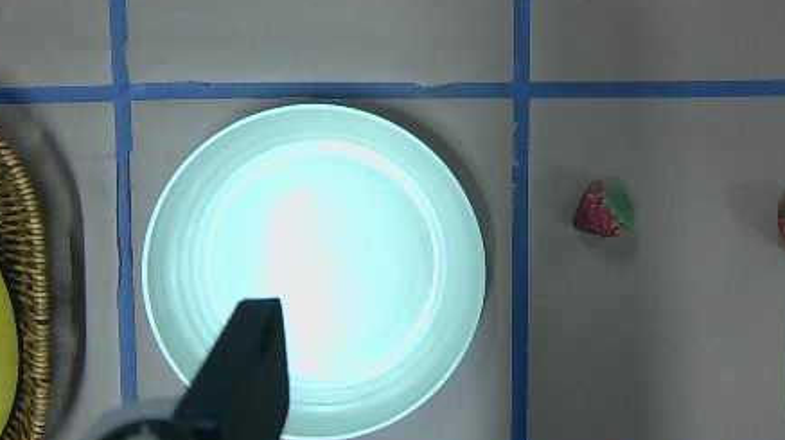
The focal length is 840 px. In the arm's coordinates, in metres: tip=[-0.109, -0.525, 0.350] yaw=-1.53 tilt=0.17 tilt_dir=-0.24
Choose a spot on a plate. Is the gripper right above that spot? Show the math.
Plate: pixel (320, 207)
Where the gripper would land: (481, 160)
Gap right in the image ≈ -0.096 m
Gap up in the image ≈ -0.026 m
Image right, in the arm's axes = (cos(yaw), sin(yaw)) = (cos(-1.53), sin(-1.53)) = (0.041, -0.999)
Image up, in the arm's axes = (-sin(yaw), cos(yaw)) = (0.999, 0.041)
Move = gap right · image right + gap up · image up = -0.096 · (0.041, -0.999) + (-0.026) · (0.999, 0.041) = (-0.030, 0.095) m
Goal = tip + move = (-0.109, -0.525) + (-0.030, 0.095) = (-0.139, -0.430) m
Distance to move = √((-0.030)² + 0.095²) = 0.100 m
Lined up (within 0.02 m)? 0.100 ≥ 0.02, so no
